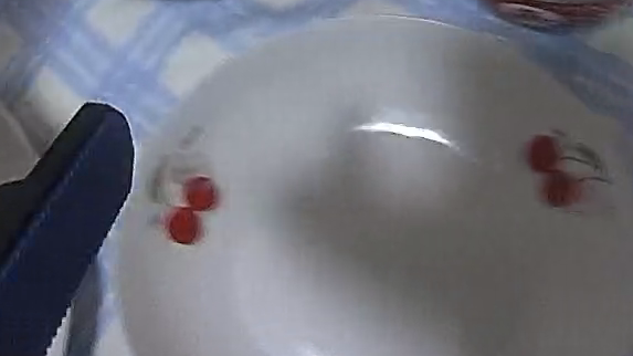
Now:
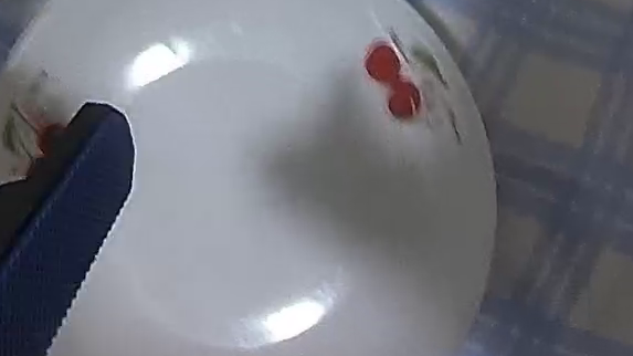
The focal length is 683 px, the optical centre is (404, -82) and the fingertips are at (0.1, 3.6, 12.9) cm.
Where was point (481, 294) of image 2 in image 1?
out of view
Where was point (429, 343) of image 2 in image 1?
out of view
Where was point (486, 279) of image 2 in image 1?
out of view
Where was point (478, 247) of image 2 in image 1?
[620, 330]
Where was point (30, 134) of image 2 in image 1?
[175, 187]
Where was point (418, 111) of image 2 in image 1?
[572, 201]
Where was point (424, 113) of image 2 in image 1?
[579, 204]
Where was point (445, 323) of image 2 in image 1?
out of view
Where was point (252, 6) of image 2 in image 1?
[427, 89]
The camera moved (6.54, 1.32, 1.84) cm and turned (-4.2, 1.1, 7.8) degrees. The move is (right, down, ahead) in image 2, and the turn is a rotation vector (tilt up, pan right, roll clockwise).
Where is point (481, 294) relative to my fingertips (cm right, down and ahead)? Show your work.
Match in image 1: out of view, so can't triangulate
Depth by eye ≈ 17.7 cm
Right of the camera ≈ 2.3 cm
Down from the camera ≈ 11.0 cm
Offset = (right, down, depth) - fingertips = (2.3, 11.0, 17.7) - (0.1, 3.6, 12.9) = (2.2, 7.4, 4.8) cm
Between the fingers? no
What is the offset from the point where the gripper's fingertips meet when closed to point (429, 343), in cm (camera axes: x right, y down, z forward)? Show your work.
Match in image 1: out of view, so can't triangulate
Depth by eye ≈ 17.5 cm
Right of the camera ≈ 0.7 cm
Down from the camera ≈ 12.6 cm
Offset = (right, down, depth) - fingertips = (0.7, 12.6, 17.5) - (0.1, 3.6, 12.9) = (0.6, 9.0, 4.6) cm
Between the fingers? no
